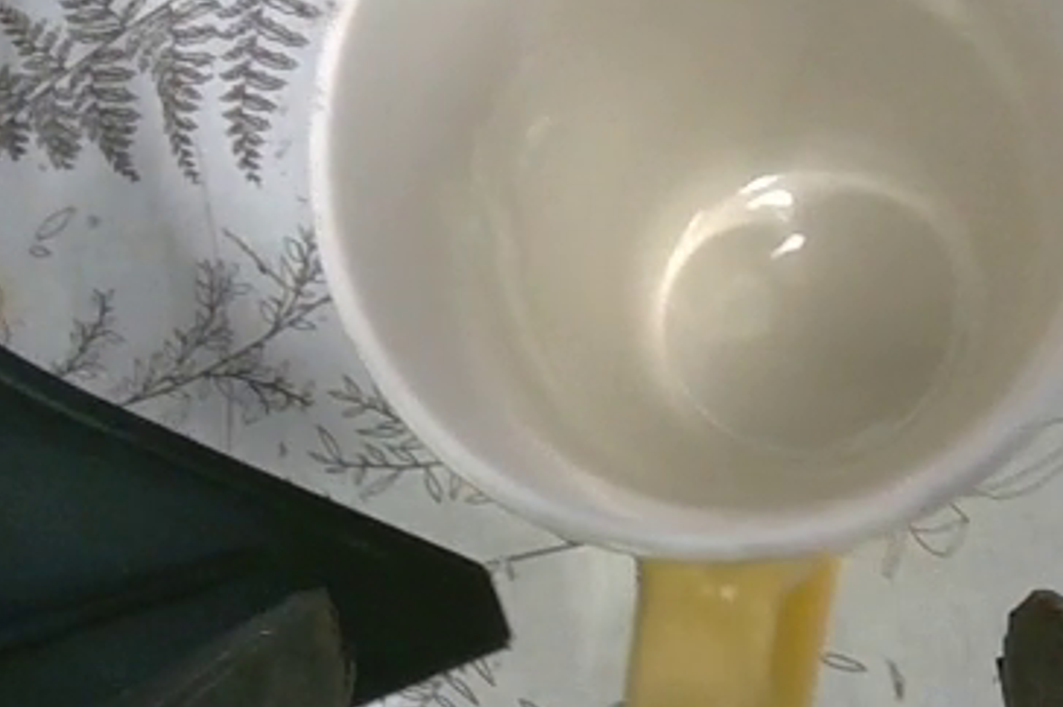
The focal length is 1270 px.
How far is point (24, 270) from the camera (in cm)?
24.4
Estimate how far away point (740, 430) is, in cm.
21.5
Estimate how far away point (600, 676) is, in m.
0.22
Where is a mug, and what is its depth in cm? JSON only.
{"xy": [746, 94], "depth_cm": 19.5}
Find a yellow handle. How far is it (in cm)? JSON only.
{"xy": [731, 626], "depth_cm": 12.3}
